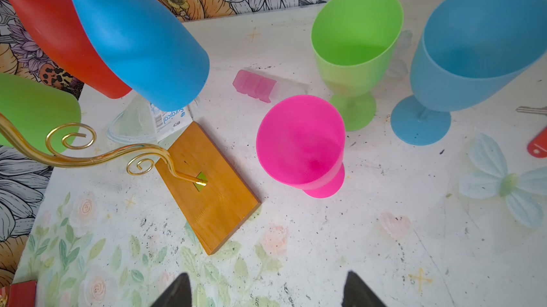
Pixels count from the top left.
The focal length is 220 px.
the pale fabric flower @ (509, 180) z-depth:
272 mm
